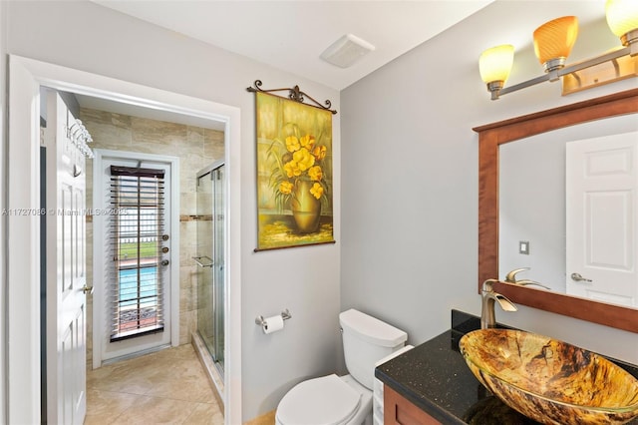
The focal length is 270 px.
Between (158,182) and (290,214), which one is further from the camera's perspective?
(158,182)

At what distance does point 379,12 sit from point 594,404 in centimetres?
166

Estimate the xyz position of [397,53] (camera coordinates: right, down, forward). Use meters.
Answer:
(0.47, -0.96, 1.60)

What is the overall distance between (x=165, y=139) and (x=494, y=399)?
3067 mm

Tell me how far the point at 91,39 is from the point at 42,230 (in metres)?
0.93

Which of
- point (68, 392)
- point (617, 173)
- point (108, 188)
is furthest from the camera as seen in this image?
point (108, 188)

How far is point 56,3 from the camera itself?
1146 mm

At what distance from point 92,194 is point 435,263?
9.27 feet

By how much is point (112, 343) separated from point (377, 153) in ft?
9.66

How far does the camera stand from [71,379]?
1.47 meters

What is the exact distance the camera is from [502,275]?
120cm

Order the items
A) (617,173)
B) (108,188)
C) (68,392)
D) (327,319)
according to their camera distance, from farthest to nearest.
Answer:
(108,188)
(327,319)
(68,392)
(617,173)

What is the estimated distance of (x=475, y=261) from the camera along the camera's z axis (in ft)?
4.24

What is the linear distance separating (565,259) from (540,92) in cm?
68

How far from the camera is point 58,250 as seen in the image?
122 cm

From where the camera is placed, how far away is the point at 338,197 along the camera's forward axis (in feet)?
6.95

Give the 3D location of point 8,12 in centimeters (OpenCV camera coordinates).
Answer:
(-124, -80, 106)

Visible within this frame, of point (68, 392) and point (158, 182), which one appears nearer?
point (68, 392)

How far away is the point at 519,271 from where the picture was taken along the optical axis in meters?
1.16

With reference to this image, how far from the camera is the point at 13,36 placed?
1070 millimetres

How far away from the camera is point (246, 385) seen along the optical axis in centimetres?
169

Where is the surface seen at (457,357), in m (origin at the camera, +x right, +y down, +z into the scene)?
(0.57, 0.59, 1.09)
